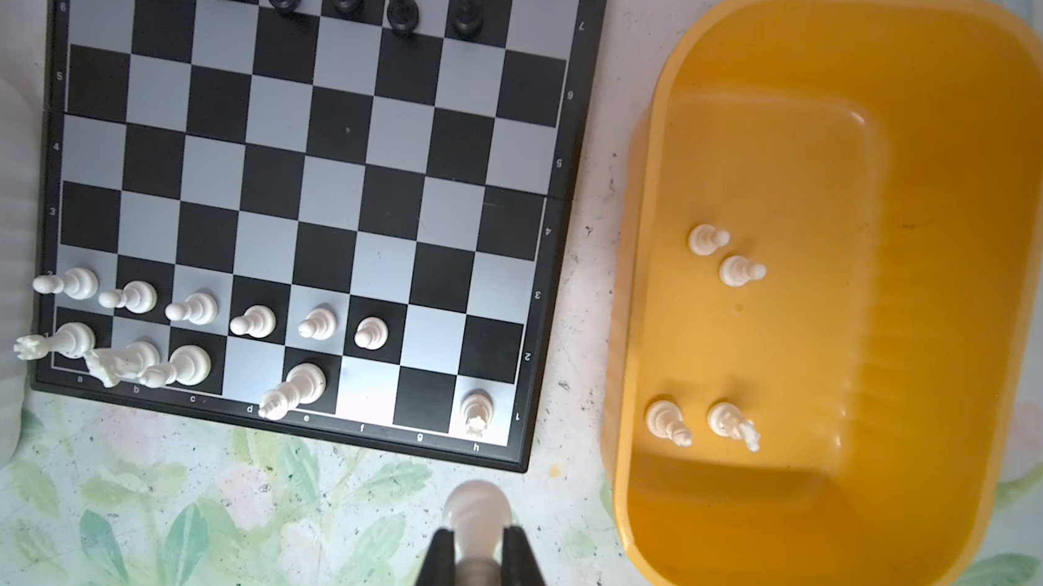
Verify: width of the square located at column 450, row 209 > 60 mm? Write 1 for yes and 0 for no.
0
